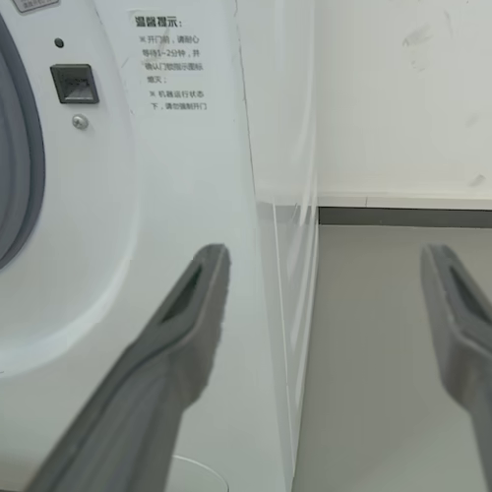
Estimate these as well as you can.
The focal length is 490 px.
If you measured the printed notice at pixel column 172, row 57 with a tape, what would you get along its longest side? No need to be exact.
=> 0.05 m
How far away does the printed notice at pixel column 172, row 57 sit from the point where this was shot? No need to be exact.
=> 0.24 m
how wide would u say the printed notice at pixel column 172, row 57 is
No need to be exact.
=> 0.03 m
